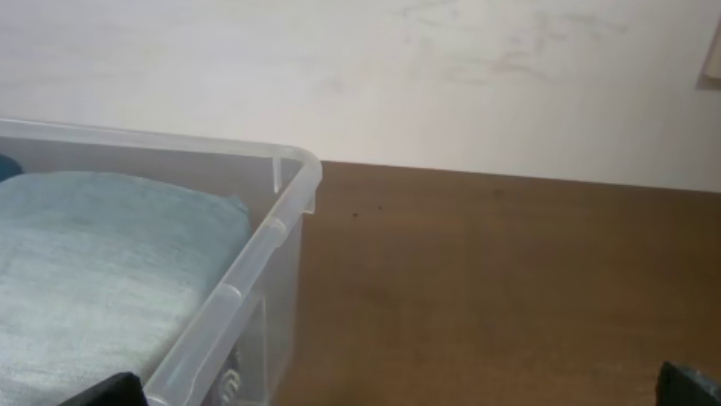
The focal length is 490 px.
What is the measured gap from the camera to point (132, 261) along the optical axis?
232mm

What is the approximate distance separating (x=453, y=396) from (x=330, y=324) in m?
0.10

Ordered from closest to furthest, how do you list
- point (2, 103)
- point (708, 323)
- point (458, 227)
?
point (708, 323) → point (458, 227) → point (2, 103)

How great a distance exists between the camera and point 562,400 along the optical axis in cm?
30.6

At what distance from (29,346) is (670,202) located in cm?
63.4

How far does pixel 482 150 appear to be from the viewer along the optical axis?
2.020ft

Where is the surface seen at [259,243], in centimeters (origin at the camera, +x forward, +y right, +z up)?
(22.3, -4.5, -1.8)

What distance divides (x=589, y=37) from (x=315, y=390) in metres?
0.47

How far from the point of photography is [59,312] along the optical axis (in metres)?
0.21

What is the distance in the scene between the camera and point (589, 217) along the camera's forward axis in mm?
533

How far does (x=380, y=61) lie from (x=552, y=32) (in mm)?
193

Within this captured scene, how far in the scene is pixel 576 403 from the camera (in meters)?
0.30

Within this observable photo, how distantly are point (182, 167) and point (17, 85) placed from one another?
1.499ft

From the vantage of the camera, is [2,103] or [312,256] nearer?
[312,256]

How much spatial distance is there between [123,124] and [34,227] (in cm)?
44.1

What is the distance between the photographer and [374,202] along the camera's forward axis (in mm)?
540

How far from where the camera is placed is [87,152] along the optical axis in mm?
325

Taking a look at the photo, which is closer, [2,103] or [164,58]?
[164,58]

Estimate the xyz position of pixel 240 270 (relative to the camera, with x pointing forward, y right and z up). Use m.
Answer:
(0.208, -0.050, -0.028)

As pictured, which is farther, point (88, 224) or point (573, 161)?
point (573, 161)

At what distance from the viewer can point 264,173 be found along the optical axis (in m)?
0.31

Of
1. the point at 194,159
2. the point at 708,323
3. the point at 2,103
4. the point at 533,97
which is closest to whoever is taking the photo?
the point at 194,159

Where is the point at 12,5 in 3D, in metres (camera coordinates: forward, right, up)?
(0.585, -0.399, 0.227)
